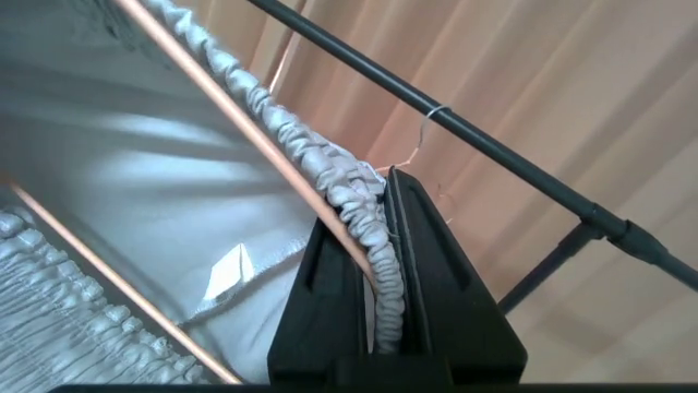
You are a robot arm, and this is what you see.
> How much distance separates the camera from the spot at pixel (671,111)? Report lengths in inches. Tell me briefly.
I'd estimate 24.1 inches.
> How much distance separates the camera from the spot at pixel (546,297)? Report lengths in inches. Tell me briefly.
I'd estimate 32.8 inches.
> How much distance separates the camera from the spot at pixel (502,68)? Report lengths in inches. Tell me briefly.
I'd estimate 26.4 inches.
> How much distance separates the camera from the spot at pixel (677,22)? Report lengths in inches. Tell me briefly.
I'd estimate 22.0 inches.
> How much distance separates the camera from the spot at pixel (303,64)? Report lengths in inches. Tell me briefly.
I'd estimate 30.3 inches.
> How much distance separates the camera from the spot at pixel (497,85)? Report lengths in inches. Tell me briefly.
I'd estimate 26.9 inches.
